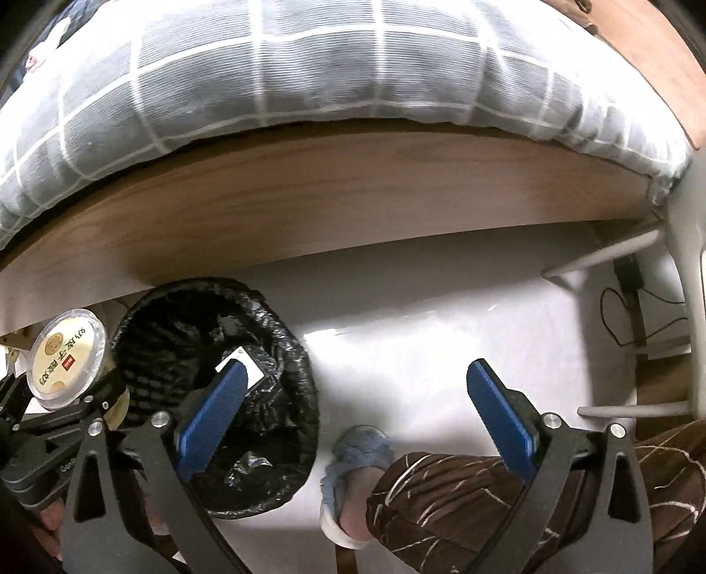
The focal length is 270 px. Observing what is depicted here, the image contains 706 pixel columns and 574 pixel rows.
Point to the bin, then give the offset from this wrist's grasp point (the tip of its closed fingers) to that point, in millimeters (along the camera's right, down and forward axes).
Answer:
(282, 326), offset (-78, 2, 132)

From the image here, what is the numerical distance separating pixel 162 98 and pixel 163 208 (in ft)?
0.338

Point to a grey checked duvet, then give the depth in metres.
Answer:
(308, 66), 0.075 metres

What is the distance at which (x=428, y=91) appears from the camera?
0.092m

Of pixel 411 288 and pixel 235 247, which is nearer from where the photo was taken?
pixel 235 247

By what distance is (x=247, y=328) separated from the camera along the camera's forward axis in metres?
0.305

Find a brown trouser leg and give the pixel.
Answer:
(463,499)

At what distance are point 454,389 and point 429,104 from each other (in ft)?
1.716

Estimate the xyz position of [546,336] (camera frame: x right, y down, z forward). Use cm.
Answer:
(47.3, 12.2, 56.0)

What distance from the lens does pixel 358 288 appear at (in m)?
0.530

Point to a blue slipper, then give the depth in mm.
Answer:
(357, 455), 401 mm

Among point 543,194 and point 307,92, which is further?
point 543,194

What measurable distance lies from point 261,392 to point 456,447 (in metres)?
0.405

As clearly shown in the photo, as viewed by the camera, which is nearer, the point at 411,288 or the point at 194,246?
the point at 194,246

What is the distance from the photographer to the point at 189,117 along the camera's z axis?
75 millimetres

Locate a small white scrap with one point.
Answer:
(251,371)

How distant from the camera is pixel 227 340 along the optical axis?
40.9cm

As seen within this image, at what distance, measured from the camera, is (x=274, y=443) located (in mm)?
330

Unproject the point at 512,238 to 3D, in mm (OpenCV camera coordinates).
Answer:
(393, -127, 613)

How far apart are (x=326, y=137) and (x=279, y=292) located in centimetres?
40.8

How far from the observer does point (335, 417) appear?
46.2 cm

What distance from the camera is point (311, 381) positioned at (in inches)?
10.00
